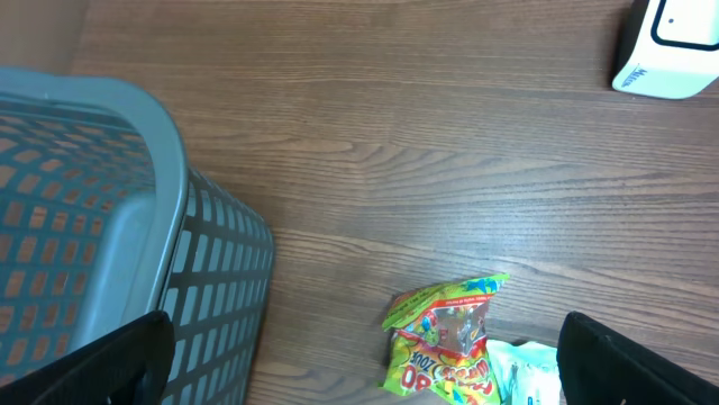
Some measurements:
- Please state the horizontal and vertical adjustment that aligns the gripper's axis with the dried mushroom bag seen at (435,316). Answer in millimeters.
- right by 79 millimeters, then down by 204 millimeters
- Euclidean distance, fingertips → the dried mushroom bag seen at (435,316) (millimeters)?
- 311 millimeters
